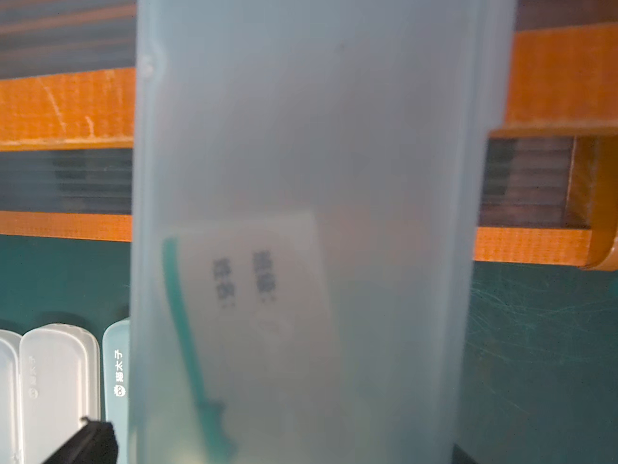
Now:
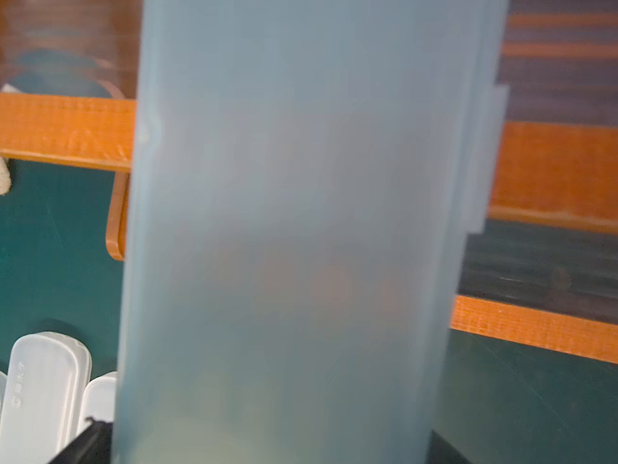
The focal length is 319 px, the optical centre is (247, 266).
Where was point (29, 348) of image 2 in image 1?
out of view
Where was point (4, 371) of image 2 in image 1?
out of view
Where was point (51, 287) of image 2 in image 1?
out of view
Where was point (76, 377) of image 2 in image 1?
out of view
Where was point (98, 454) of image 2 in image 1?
on the gripper
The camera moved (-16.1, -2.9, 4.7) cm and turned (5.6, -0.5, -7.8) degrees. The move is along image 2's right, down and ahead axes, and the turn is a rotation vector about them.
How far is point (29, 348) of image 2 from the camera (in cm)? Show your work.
In image 1: out of view, so can't triangulate
Depth by eye ~ 28.4 cm
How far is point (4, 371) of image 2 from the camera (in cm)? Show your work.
In image 1: out of view, so can't triangulate
Depth by eye ~ 31.0 cm
